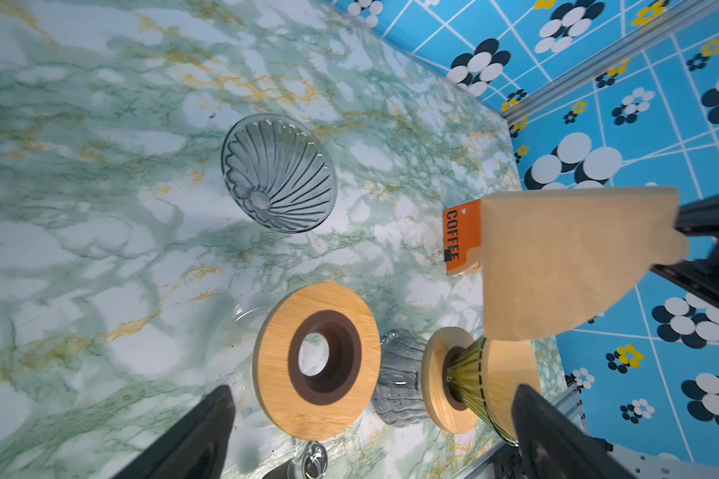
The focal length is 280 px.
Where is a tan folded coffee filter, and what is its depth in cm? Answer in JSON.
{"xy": [564, 264], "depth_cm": 17.6}
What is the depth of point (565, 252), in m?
0.175
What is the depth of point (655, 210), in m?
0.157
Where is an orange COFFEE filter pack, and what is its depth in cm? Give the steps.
Pixel: (460, 238)
Edge pixels: (461, 204), (463, 272)
Size in the image = √((463 - 461)² + (272 - 204)²) = 68 px
True size ≈ 11.4 cm
Distance from the camera = focal length × true size / size in the image = 280 × 11.4 / 68 = 46.9 cm
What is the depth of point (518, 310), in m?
0.190
